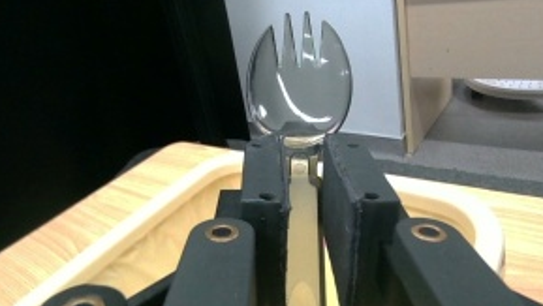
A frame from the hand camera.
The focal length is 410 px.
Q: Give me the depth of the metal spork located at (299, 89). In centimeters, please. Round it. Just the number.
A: 14
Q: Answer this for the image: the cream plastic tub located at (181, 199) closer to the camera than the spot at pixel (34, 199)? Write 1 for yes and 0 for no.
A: 1
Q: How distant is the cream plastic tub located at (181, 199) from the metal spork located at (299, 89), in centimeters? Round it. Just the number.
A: 11
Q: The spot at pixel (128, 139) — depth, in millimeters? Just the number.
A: 1582
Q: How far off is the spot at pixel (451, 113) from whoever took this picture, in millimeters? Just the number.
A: 1858
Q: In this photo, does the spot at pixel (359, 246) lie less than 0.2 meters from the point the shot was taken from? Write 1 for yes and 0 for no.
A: 1
